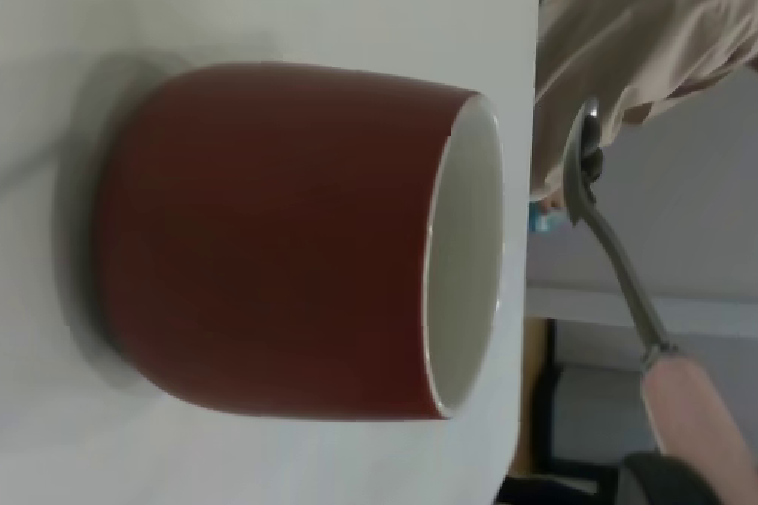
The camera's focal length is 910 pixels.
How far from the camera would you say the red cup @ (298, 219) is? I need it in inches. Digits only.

8.0

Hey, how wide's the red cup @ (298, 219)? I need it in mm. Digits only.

114

